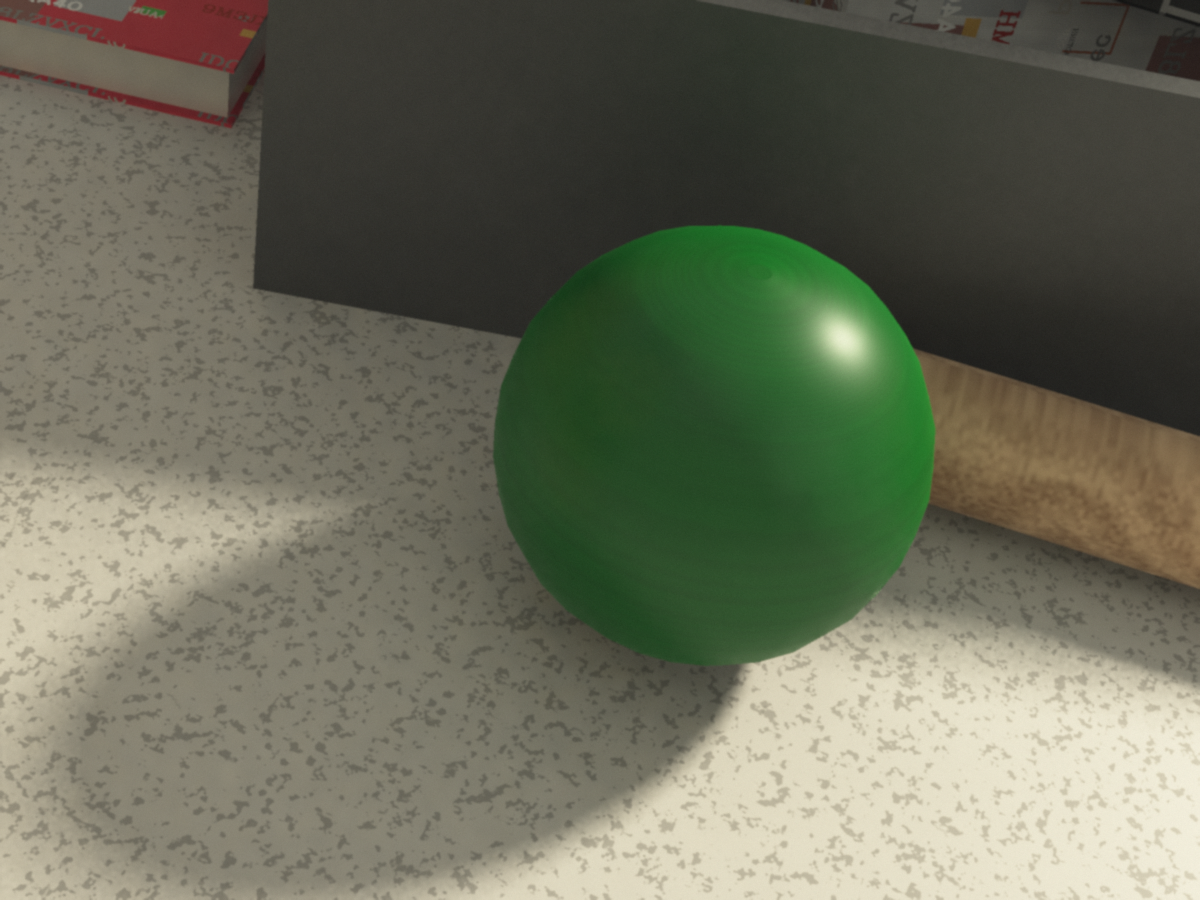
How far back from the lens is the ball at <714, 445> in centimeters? 26.2 cm
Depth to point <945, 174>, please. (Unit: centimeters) 32.7 cm
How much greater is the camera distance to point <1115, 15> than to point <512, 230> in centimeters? 7.1 cm
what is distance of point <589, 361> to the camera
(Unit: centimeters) 27.0 cm
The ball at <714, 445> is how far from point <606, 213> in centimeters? 8.8 cm
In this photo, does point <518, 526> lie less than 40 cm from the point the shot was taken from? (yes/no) Yes
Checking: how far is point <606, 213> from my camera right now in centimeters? 33.9 cm
